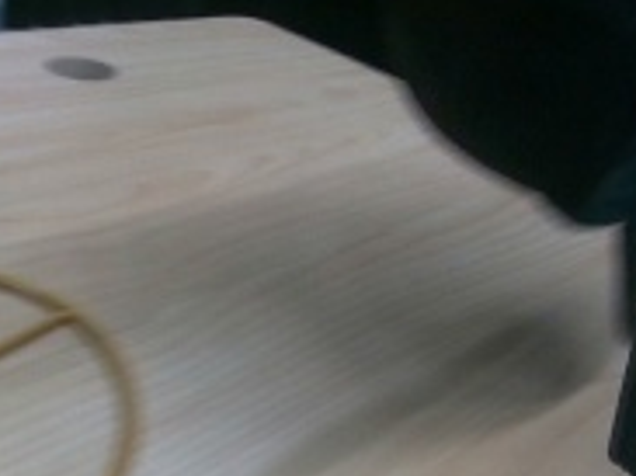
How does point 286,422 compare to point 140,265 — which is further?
point 140,265

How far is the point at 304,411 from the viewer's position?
0.28m

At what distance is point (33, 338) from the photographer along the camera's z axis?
0.27 m

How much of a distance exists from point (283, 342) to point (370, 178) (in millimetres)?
189

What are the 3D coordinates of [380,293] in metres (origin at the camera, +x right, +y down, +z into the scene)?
(0.028, 0.027, 0.362)

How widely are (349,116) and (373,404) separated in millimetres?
316

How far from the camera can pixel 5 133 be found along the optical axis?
0.41 meters

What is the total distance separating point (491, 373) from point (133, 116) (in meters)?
0.28

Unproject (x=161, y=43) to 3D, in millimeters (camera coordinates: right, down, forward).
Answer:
(-130, -160, 623)

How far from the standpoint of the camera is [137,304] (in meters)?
0.31

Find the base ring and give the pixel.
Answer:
(126,425)

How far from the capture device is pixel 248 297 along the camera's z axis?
331 mm

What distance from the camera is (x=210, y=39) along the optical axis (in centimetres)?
66.6

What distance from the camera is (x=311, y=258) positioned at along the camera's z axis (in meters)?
0.37

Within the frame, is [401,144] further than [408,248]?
Yes

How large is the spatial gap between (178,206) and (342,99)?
0.24 meters

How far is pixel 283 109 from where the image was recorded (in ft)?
1.80

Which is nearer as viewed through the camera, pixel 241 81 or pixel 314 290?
pixel 314 290
